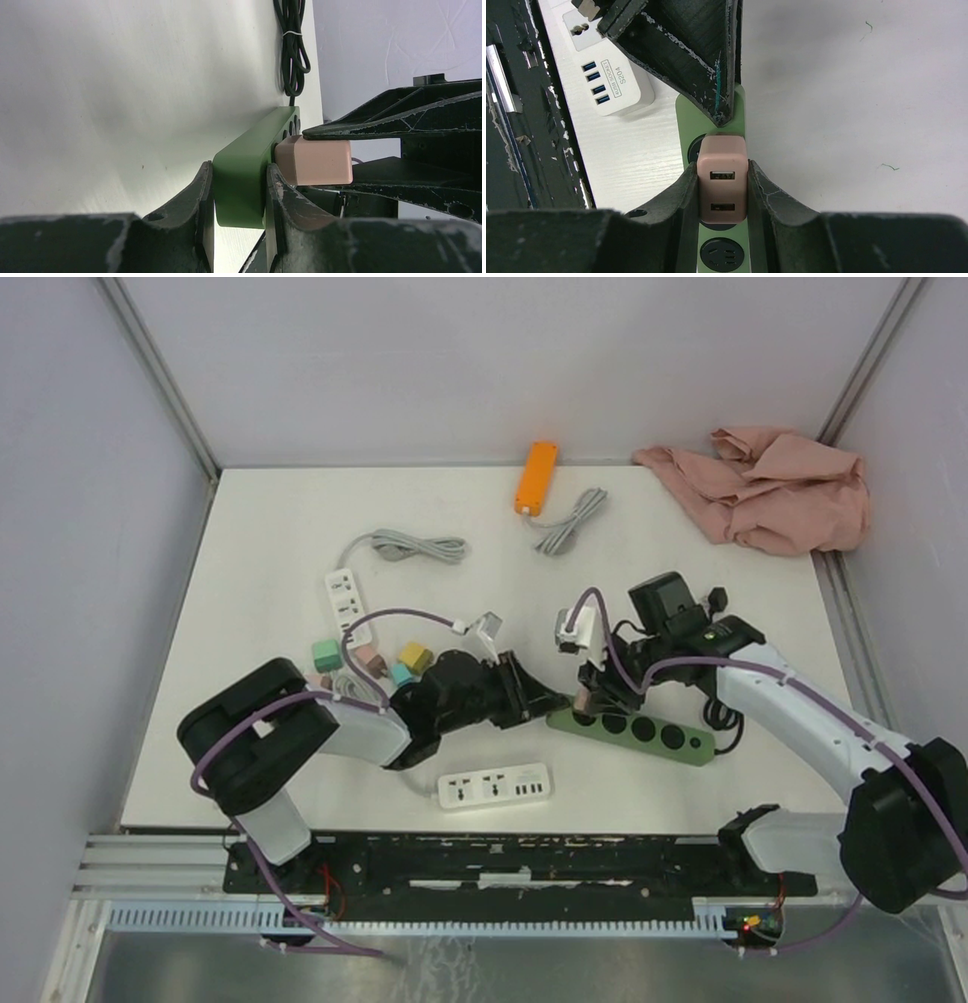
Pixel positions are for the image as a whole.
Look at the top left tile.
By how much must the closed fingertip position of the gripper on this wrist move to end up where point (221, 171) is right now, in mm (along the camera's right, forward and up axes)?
(-11, -18, 1)

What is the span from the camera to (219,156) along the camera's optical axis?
0.456ft

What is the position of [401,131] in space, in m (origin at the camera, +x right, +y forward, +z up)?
(0.084, 0.131, 0.003)

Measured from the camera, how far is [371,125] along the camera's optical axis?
138 mm

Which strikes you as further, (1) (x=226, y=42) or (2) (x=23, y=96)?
(1) (x=226, y=42)

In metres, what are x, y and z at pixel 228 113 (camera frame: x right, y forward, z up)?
(-0.017, 0.255, 0.025)

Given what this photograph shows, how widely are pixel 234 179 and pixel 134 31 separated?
119 millimetres

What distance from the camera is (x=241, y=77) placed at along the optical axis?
0.905 ft

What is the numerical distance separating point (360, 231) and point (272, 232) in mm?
61

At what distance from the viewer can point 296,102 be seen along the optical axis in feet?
1.408

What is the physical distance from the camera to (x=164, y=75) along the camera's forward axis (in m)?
0.183

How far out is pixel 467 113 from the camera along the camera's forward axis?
0.115 metres

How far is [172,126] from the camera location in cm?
19.1

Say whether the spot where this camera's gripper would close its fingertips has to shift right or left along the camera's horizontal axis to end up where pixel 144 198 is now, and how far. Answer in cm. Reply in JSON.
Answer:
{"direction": "left", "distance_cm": 6.8}

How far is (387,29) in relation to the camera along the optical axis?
0.524 m

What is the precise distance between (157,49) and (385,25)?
0.533 metres

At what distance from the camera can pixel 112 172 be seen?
15.1cm

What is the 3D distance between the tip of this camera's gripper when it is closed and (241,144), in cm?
1.7

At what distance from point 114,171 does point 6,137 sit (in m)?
0.054

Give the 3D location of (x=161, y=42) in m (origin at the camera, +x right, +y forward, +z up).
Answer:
(-0.062, 0.181, 0.070)

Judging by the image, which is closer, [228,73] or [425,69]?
[228,73]

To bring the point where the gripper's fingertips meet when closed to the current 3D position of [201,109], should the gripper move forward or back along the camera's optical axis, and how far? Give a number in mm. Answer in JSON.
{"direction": "forward", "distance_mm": 70}

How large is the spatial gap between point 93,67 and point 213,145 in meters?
0.121

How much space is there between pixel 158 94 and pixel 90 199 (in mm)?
82

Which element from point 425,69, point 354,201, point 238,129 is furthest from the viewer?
point 425,69

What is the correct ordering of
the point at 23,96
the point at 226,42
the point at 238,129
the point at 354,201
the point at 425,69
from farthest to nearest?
the point at 425,69 → the point at 354,201 → the point at 238,129 → the point at 226,42 → the point at 23,96

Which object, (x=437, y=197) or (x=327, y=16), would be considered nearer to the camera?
(x=437, y=197)
